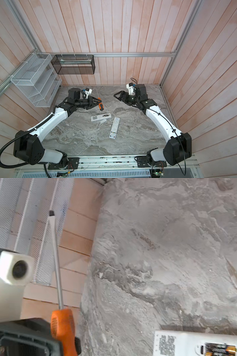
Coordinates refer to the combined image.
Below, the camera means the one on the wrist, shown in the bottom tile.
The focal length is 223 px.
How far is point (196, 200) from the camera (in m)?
0.437
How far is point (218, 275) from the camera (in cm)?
36.7
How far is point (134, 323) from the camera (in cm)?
51.1
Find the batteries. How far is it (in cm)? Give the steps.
Pixel: (219, 351)
Endpoints: (204, 350), (235, 354)
Span in pixels = √((235 - 204)² + (354 - 350)²) = 31 px
Real span ≈ 4.4 cm
Distance from the camera = focal length · real span / span in pixels = 223 · 4.4 / 31 = 31.7 cm
